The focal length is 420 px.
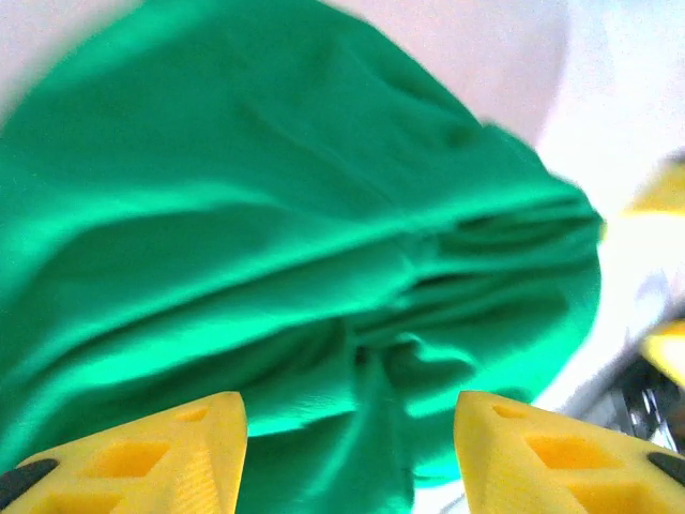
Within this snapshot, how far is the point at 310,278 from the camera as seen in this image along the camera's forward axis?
0.512ft

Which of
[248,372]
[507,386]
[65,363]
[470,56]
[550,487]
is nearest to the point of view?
[550,487]

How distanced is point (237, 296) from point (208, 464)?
0.080 metres

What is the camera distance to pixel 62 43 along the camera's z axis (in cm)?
17.7

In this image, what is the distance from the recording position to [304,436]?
15.7 cm

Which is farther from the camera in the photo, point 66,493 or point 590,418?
point 590,418

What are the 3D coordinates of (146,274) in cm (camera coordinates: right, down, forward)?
(-6.5, 0.6, 13.9)

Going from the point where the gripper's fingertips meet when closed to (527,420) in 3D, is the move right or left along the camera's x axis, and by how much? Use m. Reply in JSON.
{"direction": "right", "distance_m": 0.031}

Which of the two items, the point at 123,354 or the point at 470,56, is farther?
the point at 470,56

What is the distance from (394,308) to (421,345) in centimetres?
1.9

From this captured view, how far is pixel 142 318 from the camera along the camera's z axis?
13.8 centimetres

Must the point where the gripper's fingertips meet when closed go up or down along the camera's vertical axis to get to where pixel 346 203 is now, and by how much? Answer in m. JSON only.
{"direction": "up", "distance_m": 0.055}

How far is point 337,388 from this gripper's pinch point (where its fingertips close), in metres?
0.066

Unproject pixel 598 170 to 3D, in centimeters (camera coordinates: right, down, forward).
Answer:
(23.2, -7.8, 37.8)

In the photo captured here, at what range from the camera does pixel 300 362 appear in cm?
16.2

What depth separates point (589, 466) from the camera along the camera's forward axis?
68 mm

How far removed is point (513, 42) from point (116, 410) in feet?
1.168

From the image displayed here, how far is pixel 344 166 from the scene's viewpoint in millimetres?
170

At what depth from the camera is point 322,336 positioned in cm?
16.8

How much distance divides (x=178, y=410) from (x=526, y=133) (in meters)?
0.328

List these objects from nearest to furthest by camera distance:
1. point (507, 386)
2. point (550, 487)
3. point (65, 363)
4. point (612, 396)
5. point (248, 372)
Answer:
point (550, 487) → point (65, 363) → point (248, 372) → point (507, 386) → point (612, 396)

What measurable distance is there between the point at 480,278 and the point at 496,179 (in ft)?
0.152

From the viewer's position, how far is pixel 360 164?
0.175 metres

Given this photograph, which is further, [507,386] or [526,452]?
[507,386]

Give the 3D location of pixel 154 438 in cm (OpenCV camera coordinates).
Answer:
(-3.2, 3.1, 7.1)

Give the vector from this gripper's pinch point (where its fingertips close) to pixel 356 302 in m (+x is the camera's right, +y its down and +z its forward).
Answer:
(0.004, -0.017, 0.069)

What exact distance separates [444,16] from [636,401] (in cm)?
37.1
